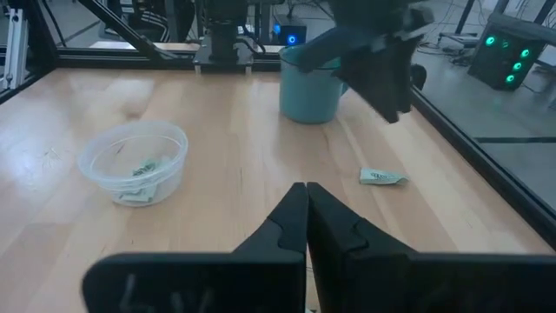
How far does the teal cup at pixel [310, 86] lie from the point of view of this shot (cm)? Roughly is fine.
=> 41
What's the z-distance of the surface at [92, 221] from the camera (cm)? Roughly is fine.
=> 28
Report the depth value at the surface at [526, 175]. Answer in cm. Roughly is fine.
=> 175
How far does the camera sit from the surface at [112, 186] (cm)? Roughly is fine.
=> 26
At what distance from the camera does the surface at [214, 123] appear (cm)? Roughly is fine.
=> 44
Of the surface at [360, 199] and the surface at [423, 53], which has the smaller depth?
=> surface at [360, 199]
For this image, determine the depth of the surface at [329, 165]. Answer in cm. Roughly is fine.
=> 37
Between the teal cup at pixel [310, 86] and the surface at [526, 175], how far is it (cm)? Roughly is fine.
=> 203
